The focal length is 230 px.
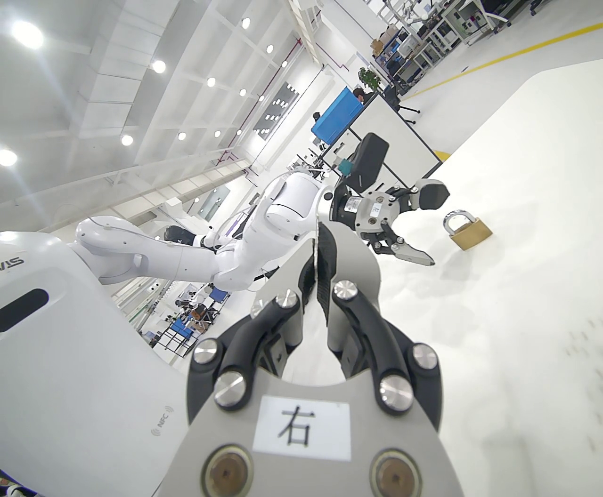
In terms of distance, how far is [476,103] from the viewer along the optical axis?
221.5cm

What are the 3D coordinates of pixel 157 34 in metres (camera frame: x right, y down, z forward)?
(-2.216, -3.066, 3.114)

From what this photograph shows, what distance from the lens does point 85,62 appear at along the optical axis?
265.4 centimetres

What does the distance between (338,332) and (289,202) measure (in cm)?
32.0

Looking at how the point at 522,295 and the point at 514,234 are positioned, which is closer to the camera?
the point at 522,295

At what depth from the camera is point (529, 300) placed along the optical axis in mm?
211

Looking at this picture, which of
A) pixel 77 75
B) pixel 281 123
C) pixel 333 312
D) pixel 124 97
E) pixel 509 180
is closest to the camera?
pixel 333 312

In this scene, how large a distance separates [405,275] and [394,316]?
8.2 centimetres

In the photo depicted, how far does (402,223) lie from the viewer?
519mm

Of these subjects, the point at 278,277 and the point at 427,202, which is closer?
the point at 278,277

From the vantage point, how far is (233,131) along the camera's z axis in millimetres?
6431

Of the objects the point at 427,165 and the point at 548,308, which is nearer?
the point at 548,308

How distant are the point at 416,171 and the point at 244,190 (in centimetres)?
524.9

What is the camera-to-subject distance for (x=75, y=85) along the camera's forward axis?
8.978 feet

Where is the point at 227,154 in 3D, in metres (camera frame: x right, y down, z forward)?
(-2.260, -2.463, 6.616)

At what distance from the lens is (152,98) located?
3.88m

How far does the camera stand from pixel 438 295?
31.1cm

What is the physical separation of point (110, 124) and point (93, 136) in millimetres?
333

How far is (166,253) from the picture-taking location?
19.14 inches

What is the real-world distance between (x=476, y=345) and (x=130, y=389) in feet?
1.42

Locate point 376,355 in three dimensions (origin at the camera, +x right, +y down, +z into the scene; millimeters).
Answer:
(22, 36, 66)

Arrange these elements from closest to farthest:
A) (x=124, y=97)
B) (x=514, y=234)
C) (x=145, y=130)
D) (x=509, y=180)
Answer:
(x=514, y=234) → (x=509, y=180) → (x=124, y=97) → (x=145, y=130)

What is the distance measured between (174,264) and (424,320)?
0.50 meters
